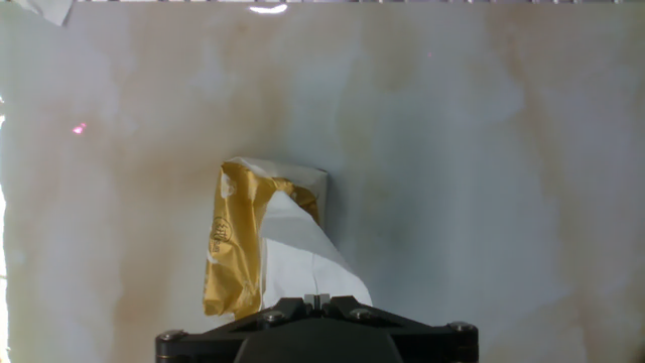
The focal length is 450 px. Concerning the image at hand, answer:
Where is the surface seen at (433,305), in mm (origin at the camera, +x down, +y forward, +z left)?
(118, 422, -100)

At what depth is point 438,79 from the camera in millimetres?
404

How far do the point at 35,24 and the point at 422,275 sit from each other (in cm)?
38.9

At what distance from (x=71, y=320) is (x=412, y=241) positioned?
11.98 inches

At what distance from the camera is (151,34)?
376mm

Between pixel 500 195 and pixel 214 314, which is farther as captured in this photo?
pixel 500 195

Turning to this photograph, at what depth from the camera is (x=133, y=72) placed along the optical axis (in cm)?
37.7

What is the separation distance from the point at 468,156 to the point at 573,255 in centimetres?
14.2

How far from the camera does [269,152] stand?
394 mm

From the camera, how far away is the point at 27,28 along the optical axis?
36.5 cm

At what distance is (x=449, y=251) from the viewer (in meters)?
0.419

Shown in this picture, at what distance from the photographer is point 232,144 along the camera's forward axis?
0.390 meters

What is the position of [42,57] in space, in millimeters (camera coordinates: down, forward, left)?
(-96, 369, 228)

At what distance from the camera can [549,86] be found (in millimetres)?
415

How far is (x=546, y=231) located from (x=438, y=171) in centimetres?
11.9

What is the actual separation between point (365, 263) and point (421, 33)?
21.0 centimetres

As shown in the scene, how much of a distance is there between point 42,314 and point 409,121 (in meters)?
0.356

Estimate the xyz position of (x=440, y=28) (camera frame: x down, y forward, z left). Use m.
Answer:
(-0.130, 0.400, -0.101)

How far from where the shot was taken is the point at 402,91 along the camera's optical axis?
0.401 meters

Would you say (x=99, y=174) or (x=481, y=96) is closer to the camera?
(x=99, y=174)
